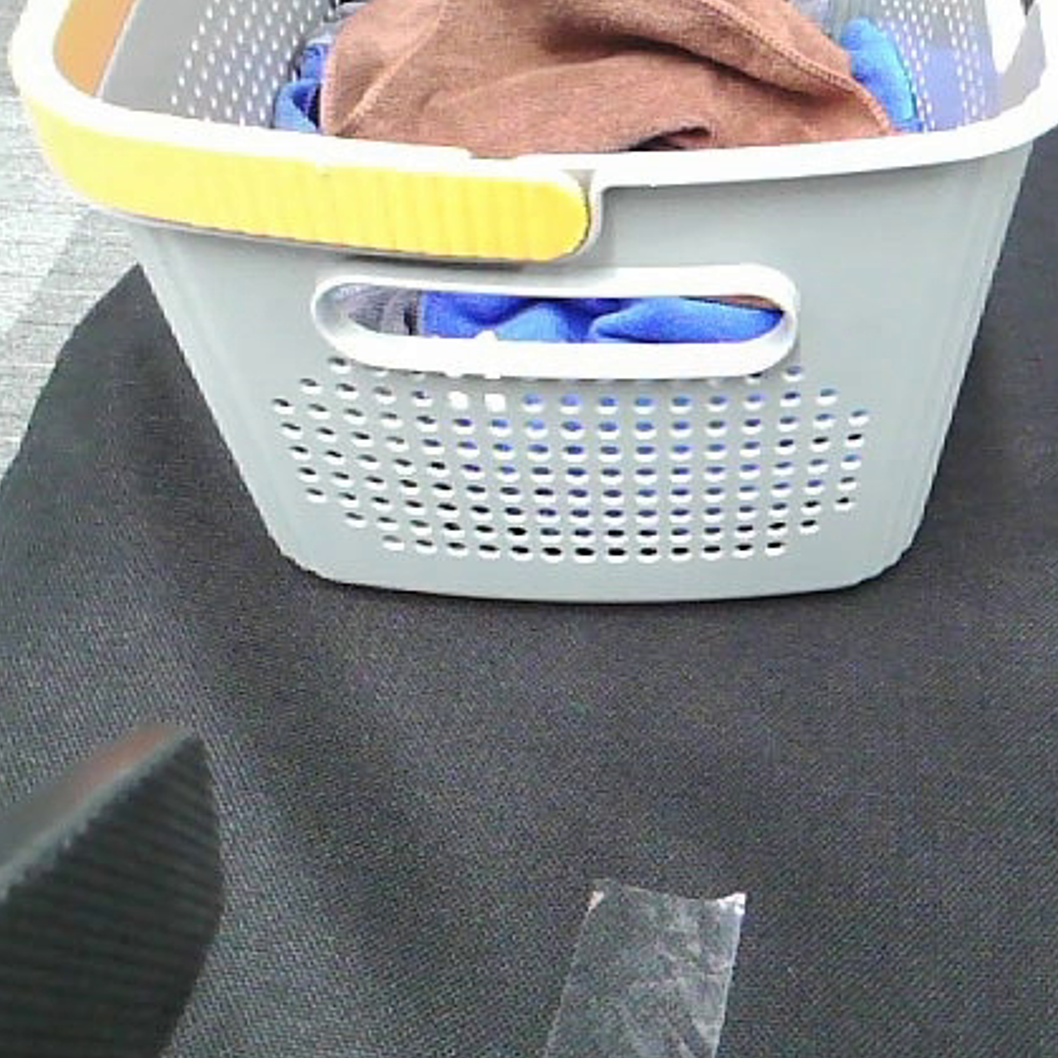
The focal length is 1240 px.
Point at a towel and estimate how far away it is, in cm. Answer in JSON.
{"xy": [594, 49], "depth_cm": 46.5}
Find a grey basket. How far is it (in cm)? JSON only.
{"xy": [667, 478], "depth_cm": 36.6}
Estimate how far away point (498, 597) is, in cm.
41.8
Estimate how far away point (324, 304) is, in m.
0.315
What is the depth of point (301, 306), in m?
0.315
